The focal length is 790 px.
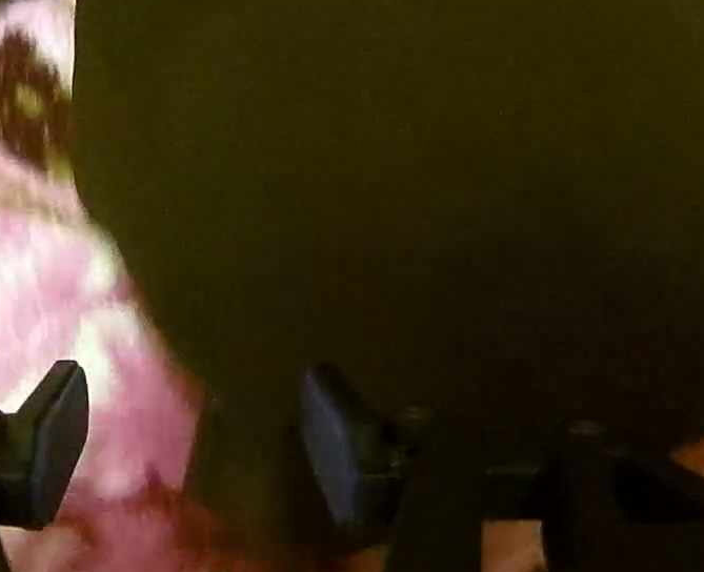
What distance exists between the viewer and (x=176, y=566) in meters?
0.214

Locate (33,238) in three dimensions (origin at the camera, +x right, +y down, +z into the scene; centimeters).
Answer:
(-9.3, -1.3, 21.7)

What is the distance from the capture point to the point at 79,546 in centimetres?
21.1

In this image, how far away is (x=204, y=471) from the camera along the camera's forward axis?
217mm

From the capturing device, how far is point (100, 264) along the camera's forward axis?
0.721 feet

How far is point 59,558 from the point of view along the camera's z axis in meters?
0.210

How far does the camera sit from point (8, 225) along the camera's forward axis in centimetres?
21.7

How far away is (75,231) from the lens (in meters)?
0.220

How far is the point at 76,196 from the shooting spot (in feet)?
0.720

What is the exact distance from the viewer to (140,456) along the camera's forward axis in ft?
0.707
